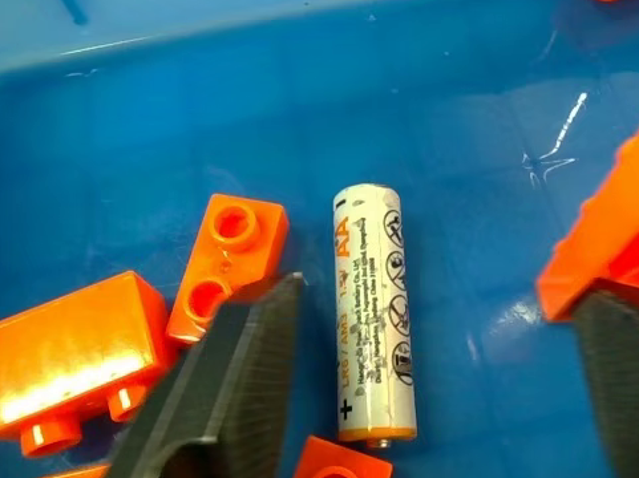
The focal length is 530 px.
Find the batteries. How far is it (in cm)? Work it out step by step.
Position in the image: (371, 312)
Endpoints: (372, 183), (377, 441)
Size in the image = √((377 - 372)² + (441 - 183)²) = 258 px
Physical size ≈ 5.3 cm
Depth = focal length · physical size / size in the image = 530 · 5.3 / 258 = 10.9 cm
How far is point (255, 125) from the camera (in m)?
0.135
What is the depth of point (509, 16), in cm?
14.9
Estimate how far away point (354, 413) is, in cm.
9.9
